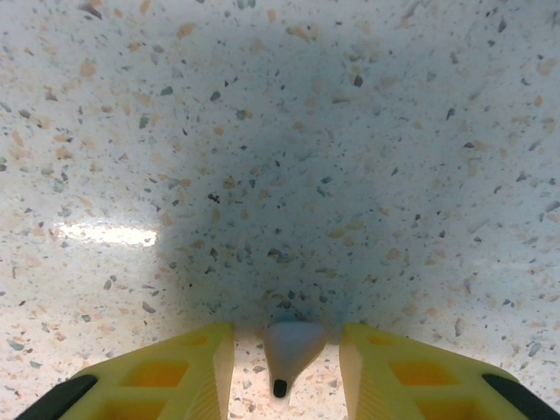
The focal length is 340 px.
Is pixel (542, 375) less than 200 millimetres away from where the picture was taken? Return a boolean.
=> true
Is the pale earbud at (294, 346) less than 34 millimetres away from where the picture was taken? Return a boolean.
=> false
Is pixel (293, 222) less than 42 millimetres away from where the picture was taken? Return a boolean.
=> false
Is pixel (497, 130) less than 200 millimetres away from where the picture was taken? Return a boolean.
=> true
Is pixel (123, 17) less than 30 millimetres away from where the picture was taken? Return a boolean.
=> false
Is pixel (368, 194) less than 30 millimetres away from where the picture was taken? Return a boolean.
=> false
